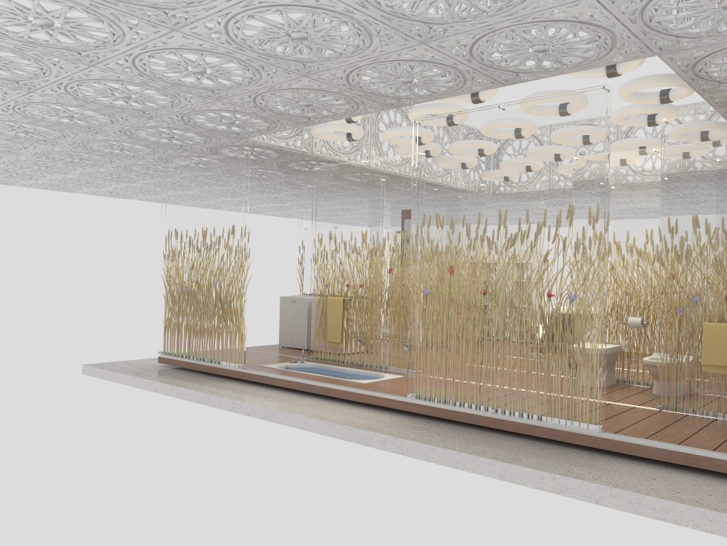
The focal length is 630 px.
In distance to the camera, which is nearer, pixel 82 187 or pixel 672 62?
pixel 672 62

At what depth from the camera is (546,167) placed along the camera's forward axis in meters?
5.02

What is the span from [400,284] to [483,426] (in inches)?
94.8

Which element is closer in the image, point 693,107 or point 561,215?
point 561,215

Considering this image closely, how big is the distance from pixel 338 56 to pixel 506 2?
145 centimetres

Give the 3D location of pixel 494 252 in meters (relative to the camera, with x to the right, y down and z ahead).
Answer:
(1.10, -0.18, 5.31)

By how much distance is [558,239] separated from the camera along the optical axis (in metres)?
4.94

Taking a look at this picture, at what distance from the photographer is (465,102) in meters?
6.68

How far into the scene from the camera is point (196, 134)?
757 centimetres

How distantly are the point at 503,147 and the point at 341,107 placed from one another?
1785mm

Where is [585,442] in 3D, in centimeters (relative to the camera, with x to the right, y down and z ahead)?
(169, 129, 478)

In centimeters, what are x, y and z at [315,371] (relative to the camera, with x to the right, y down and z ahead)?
(-59, 121, 774)

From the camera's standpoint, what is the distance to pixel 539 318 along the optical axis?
5033 millimetres

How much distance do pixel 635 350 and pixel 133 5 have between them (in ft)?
19.4

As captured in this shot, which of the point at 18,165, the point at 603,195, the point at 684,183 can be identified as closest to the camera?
the point at 603,195

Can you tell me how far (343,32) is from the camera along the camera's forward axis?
435 cm

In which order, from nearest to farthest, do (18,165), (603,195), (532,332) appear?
(603,195)
(532,332)
(18,165)

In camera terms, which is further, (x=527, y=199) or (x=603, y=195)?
(x=527, y=199)

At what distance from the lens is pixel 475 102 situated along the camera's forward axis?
6639 mm

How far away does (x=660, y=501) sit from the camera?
12.4 ft

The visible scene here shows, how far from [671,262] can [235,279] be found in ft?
15.5

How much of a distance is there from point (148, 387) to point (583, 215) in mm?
5409

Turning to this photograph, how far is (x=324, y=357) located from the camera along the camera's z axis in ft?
27.3
